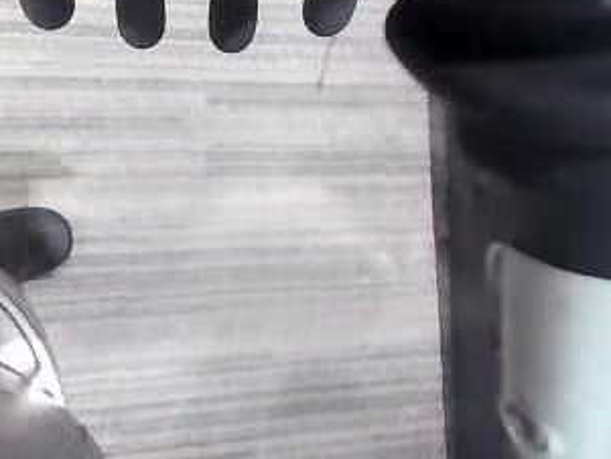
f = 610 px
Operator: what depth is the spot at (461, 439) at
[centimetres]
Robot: 71.0 cm
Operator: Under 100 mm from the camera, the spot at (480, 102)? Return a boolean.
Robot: true
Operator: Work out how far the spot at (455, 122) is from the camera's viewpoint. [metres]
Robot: 0.078 m
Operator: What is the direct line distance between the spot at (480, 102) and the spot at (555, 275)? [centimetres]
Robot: 2.5 cm
